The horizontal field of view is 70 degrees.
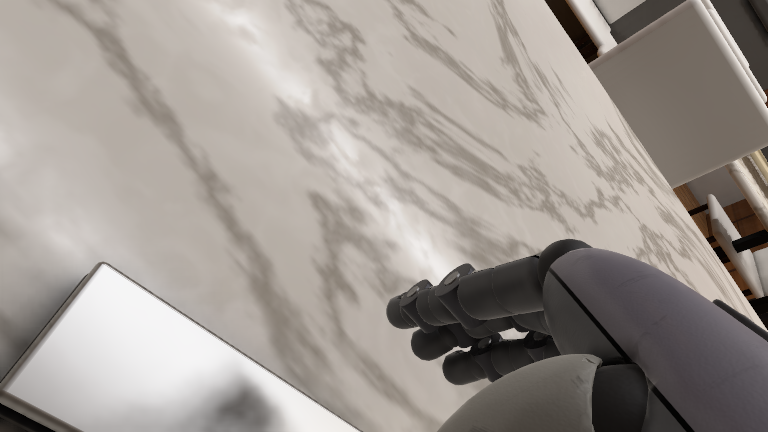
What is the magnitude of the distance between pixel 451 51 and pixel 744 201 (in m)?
5.440

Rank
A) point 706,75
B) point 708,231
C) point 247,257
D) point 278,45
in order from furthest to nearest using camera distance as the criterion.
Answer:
1. point 708,231
2. point 706,75
3. point 278,45
4. point 247,257

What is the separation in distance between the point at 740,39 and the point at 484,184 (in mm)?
3078

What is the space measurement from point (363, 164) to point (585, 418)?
0.871 ft

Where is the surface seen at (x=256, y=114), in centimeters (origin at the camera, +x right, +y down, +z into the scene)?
(-6.6, -5.2, 28.1)

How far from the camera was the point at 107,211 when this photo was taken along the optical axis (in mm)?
202

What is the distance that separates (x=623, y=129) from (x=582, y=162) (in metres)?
0.275

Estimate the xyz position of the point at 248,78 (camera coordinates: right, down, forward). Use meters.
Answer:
(-0.072, -0.073, 0.289)

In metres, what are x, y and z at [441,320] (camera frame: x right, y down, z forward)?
(0.017, 0.030, 0.159)

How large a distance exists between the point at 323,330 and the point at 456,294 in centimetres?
11.8

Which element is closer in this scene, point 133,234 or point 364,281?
point 133,234

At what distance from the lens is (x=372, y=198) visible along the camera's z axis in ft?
1.049

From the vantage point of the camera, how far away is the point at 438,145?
405mm

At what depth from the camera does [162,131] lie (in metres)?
0.235

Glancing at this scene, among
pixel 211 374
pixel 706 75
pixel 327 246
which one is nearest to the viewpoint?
pixel 211 374

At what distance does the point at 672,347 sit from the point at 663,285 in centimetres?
1.8

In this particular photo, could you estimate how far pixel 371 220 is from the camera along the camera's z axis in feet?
1.017

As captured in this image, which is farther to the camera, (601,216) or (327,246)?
(601,216)

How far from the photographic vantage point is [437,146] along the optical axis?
1.322 ft

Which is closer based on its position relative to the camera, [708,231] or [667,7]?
[667,7]

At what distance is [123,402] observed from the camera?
16.2cm

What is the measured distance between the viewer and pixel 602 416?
7.2 cm

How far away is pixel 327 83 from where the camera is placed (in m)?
0.338
